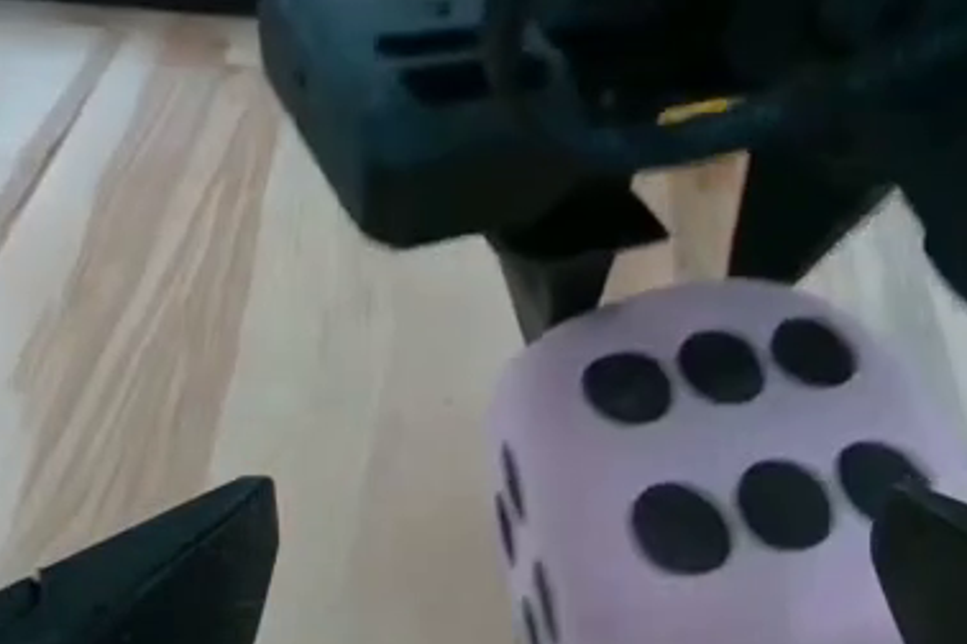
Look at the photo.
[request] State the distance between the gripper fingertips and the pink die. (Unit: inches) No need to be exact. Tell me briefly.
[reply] Measured from the fingertips, the pink die is 2 in away.
